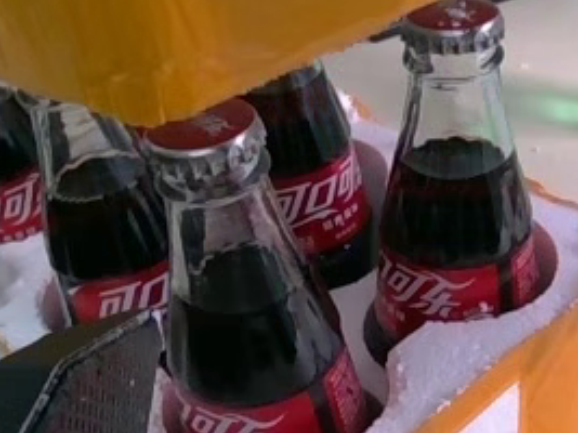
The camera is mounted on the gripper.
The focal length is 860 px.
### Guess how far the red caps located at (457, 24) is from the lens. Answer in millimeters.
I'd say 222 mm.

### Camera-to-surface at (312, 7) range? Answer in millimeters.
Around 159 mm.

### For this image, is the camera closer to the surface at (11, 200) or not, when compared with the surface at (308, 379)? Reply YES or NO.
NO

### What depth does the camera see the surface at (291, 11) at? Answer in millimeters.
The depth is 156 mm.

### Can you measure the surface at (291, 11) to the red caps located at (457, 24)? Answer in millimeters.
79 mm

